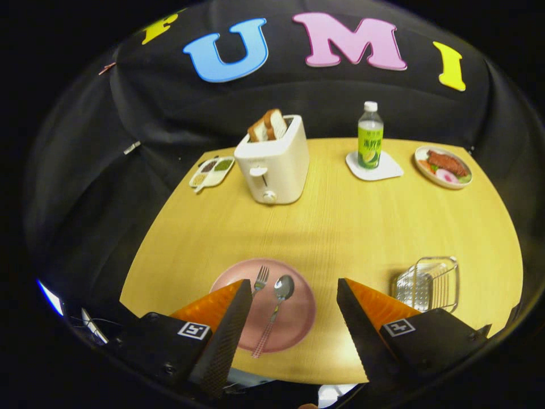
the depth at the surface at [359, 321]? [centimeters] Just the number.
7.9
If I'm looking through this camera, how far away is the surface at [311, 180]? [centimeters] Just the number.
49.5
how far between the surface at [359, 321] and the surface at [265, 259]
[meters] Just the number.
0.263
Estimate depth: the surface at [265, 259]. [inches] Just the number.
13.0
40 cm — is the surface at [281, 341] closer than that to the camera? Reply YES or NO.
YES
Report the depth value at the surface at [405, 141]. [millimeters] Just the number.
532
